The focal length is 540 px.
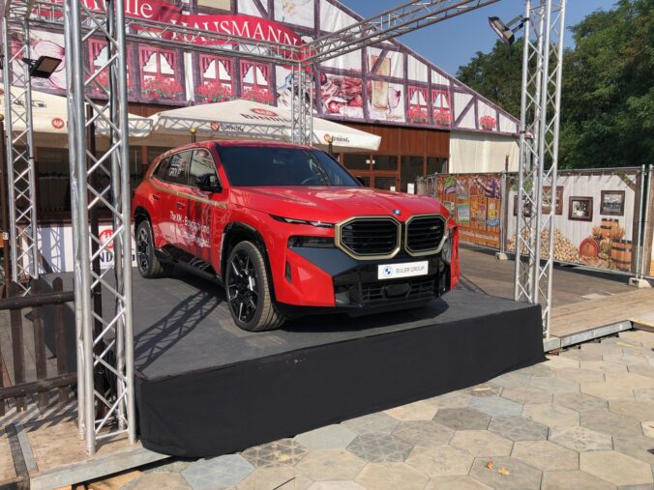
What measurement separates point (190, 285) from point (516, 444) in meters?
4.07

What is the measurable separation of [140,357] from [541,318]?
4045 mm

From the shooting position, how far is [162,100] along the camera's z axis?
49.3ft

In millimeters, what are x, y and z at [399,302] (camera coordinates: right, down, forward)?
(590, 476, 4398)

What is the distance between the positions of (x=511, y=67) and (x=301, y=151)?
138 feet

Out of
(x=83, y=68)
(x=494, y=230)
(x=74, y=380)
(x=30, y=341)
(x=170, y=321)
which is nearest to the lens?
(x=83, y=68)

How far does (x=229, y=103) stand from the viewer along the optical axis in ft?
37.6

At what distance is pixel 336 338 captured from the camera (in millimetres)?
4266

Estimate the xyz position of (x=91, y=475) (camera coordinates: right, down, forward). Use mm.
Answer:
(-1438, 1405, 3277)

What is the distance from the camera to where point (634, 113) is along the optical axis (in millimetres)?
22625

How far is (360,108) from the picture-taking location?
19.0 m

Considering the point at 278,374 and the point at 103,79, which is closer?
the point at 278,374

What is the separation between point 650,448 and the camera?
3.75 meters

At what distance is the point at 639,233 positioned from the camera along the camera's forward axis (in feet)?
31.1

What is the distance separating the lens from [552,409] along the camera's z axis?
4434mm

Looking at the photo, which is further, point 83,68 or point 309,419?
point 309,419

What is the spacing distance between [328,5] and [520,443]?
55.5ft

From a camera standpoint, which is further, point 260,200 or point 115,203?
point 260,200

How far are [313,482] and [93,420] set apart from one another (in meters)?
1.43

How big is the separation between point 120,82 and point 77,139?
0.46 m

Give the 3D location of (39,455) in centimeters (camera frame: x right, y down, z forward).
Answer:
(-181, 133, 338)

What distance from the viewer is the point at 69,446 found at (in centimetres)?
350

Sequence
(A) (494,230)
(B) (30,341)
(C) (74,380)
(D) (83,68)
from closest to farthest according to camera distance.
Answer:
(D) (83,68) → (C) (74,380) → (B) (30,341) → (A) (494,230)
